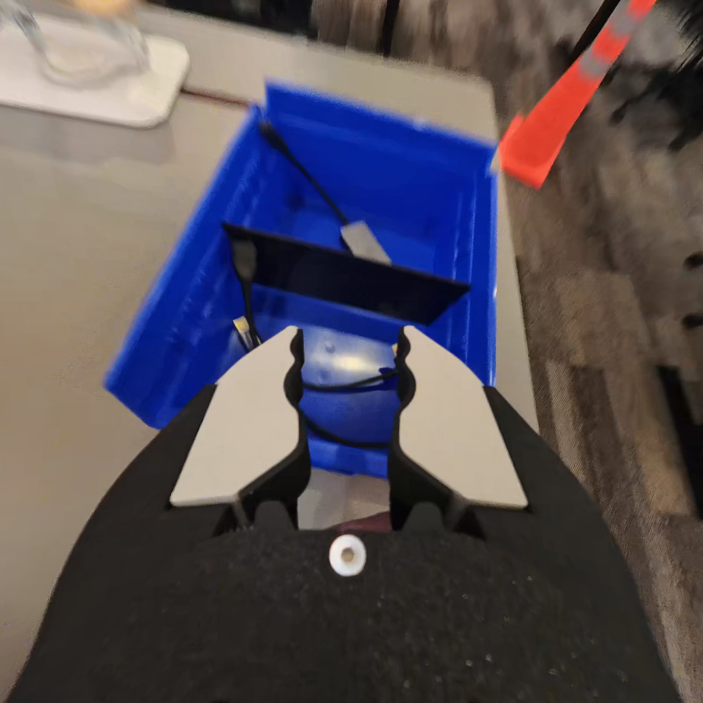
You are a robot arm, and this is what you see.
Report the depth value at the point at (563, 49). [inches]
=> Approx. 80.9 in.
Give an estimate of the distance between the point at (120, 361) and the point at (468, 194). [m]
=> Approx. 0.316 m.
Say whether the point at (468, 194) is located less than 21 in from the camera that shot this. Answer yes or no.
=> Yes.
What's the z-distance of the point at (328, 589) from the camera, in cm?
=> Approx. 4.5 cm.
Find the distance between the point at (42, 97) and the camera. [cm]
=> Approx. 34.3 cm.
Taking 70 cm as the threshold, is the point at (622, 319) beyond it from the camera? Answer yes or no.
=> Yes.
